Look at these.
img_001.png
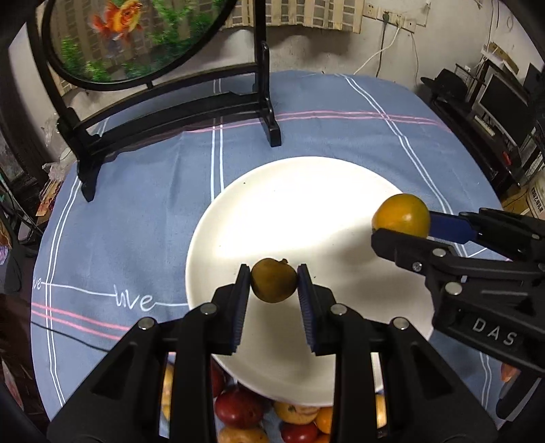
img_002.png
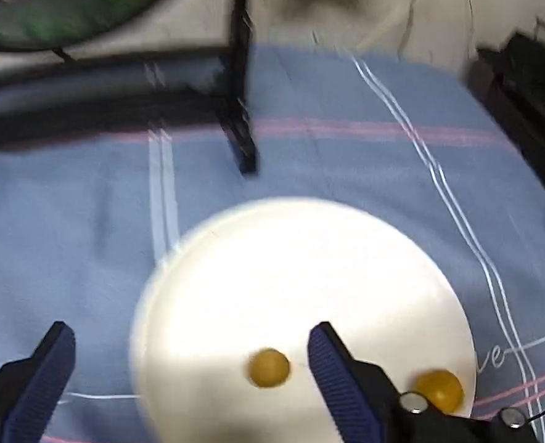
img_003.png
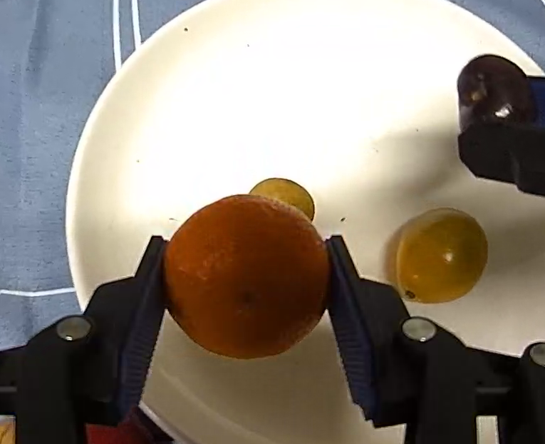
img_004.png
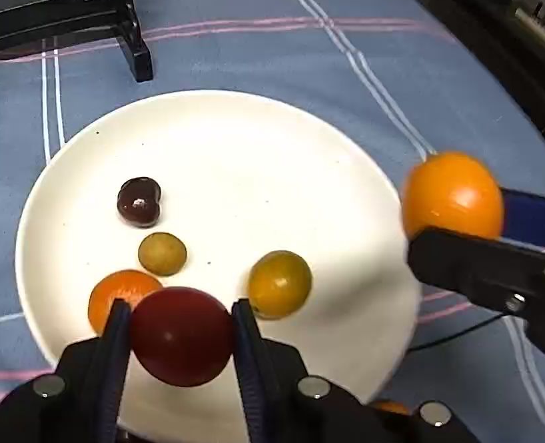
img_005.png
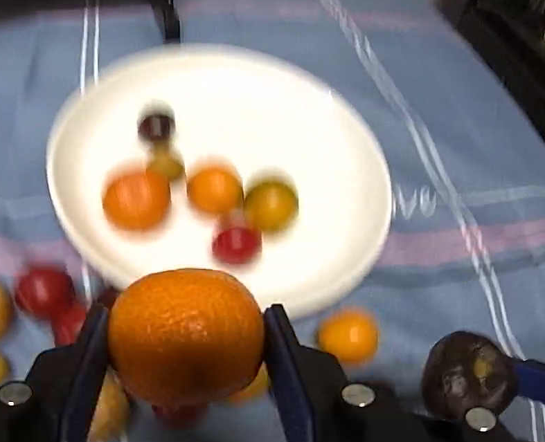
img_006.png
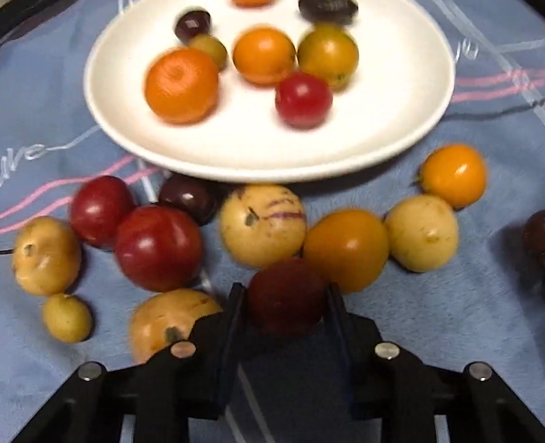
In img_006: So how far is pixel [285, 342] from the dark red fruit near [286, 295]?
Roughly 0.042 meters
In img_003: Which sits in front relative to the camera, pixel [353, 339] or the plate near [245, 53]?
Pixel [353, 339]
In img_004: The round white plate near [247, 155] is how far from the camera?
Roughly 0.309 meters
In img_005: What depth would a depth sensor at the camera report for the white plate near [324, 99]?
Roughly 0.368 meters
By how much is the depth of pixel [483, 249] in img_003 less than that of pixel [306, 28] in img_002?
0.836 meters
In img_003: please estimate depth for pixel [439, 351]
Roughly 0.075 meters
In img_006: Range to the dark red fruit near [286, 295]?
Roughly 0.109 meters
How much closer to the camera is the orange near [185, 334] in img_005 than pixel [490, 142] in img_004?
0.291 meters
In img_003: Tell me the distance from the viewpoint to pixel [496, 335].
Roughly 0.182 meters
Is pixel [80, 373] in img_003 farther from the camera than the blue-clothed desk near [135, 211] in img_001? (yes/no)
No
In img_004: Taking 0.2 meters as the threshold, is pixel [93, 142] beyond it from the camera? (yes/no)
Yes
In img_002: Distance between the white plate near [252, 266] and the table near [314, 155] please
Roughly 0.163 meters
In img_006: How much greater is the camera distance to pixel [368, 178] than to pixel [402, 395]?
Roughly 0.108 meters
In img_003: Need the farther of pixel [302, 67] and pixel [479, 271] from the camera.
Pixel [302, 67]
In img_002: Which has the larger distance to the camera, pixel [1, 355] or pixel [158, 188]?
Pixel [158, 188]
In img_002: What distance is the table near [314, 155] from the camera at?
Roughly 0.407 meters
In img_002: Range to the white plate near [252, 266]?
Roughly 0.300 meters
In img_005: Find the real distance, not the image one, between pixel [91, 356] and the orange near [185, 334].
Roughly 0.023 meters
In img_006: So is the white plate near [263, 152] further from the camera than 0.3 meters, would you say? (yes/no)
No
